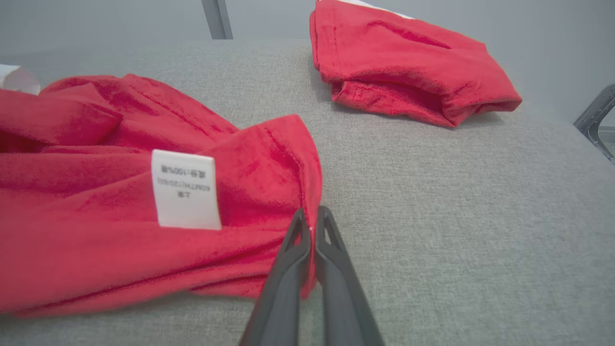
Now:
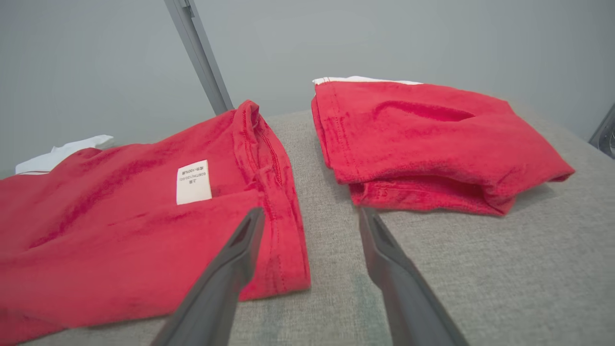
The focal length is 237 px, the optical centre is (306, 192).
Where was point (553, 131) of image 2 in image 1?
[521, 86]
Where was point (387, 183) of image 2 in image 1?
[364, 85]
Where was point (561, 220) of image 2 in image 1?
[501, 140]
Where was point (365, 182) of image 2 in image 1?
[345, 80]
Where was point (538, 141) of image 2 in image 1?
[498, 72]
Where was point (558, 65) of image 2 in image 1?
[553, 51]
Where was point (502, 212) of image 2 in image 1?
[454, 124]
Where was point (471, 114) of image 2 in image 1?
[449, 47]
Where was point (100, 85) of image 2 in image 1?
out of view
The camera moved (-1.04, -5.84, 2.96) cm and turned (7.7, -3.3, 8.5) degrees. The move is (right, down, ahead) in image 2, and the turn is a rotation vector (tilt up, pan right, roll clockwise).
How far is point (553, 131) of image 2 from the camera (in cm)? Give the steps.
Same point in image 1: (521, 86)
Lens distortion: too large to triangulate
Estimated depth ≈ 22.7 cm
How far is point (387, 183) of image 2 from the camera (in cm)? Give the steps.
Same point in image 1: (364, 85)
Lens distortion: small
Corrected for the turn = (364, 85) rotated by (-7.7, 3.3, -8.5) degrees = (362, 112)
Shift in y = 112 − 183 = -71 px
Pixels from centre = 112 − 192 = -80 px
Depth = (focal length × move down − pixels from centre × move ahead) ÷ shift = (237 × (-5.84) − (-80) × 2.96) ÷ (-71) = (-1384.08 − (-236.8)) ÷ (-71) = -1147.28 ÷ (-71) = 16.2 cm
